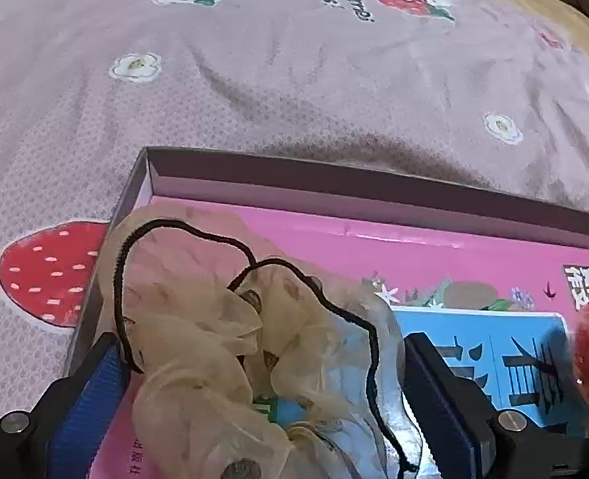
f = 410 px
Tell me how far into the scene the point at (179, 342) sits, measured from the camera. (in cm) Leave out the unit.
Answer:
10.0
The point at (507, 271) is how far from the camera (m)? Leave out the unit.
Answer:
0.203
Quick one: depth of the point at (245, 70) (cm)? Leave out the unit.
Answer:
25.6
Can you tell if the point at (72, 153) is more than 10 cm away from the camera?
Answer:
yes
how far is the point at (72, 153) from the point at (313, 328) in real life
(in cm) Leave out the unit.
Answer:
16.7
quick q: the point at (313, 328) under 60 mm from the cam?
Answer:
no
